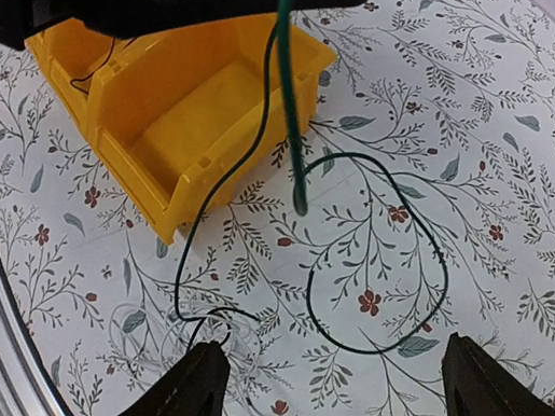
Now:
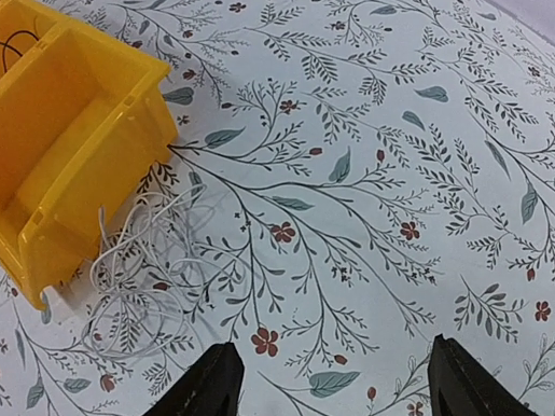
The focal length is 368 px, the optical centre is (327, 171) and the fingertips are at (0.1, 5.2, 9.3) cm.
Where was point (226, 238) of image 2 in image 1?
[350, 209]
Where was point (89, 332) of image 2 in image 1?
[207, 271]
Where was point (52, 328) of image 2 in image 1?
[166, 262]
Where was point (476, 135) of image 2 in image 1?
out of view
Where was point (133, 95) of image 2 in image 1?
[305, 72]
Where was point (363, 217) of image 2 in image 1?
[463, 214]
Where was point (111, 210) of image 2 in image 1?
[248, 167]
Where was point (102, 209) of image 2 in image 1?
[244, 165]
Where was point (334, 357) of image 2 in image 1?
[422, 324]
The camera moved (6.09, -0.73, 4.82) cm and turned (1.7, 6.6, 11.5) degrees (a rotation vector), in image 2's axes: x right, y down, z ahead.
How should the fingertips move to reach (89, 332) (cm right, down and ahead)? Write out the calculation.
Match in image 1: (207, 271)
Lens distortion: too large to triangulate
Depth ≈ 20.1 cm
Right of the camera ≈ -16.5 cm
Down from the camera ≈ 11.1 cm
Offset = (right, down, depth) - fingertips = (-16.5, 11.1, 20.1) - (0.1, 5.2, 9.3) = (-16.6, 5.9, 10.8) cm
Between the fingers? no
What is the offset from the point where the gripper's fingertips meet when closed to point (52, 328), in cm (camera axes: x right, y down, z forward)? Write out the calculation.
Match in image 1: (166, 262)
Lens distortion: too large to triangulate
Depth ≈ 19.6 cm
Right of the camera ≈ -19.8 cm
Down from the camera ≈ 11.2 cm
Offset = (right, down, depth) - fingertips = (-19.8, 11.2, 19.6) - (0.1, 5.2, 9.3) = (-19.9, 6.0, 10.3) cm
Between the fingers? no
